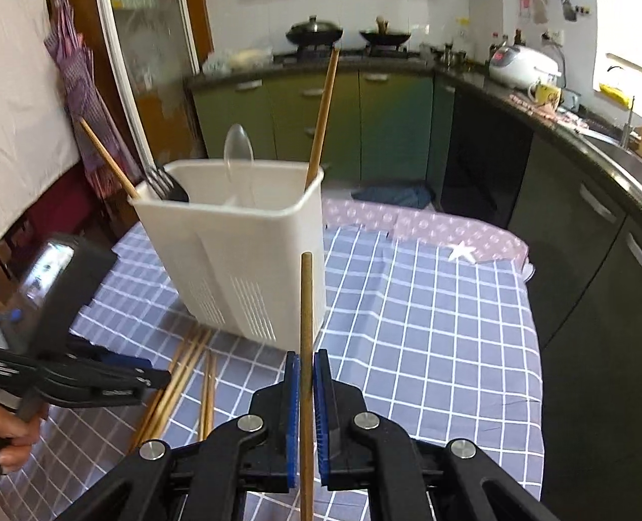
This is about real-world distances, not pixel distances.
**Estimate the distance that separates point 360,394 and point 339,141.**
170.3 cm

**Is the gap between the camera and point 541,243 smaller than 100 cm? Write 1 for yes and 0 for no.**
1

**I'd like to know which is nearer the camera: point 566,250 or point 415,166.**
Point 566,250

**Can you measure point 487,198 to point 415,166?**
75.7 cm

**What's the depth to point 360,394?**
9.0 cm

**depth check: point 364,495 beyond point 487,198? Write 1 for yes and 0 for no.**
0

**Let me know the depth of point 339,141.**
163.9 cm

